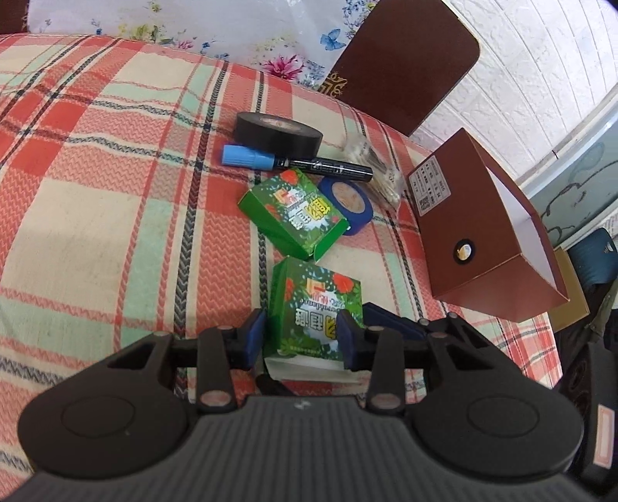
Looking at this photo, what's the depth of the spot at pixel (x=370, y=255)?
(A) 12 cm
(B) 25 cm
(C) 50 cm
(B) 25 cm
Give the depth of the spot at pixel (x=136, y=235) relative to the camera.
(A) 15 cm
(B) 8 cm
(A) 15 cm
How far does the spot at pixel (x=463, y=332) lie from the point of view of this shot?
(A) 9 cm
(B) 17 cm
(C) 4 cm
(B) 17 cm
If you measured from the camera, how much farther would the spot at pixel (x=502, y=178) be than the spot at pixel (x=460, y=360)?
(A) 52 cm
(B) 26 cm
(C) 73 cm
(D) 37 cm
(B) 26 cm
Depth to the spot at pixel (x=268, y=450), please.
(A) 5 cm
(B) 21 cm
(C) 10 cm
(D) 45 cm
(A) 5 cm
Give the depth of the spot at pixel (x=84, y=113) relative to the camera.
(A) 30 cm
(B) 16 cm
(B) 16 cm
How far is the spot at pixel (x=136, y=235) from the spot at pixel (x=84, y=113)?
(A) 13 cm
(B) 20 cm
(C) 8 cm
(A) 13 cm
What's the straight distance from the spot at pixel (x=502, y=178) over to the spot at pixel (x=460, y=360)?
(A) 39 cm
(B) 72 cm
(A) 39 cm
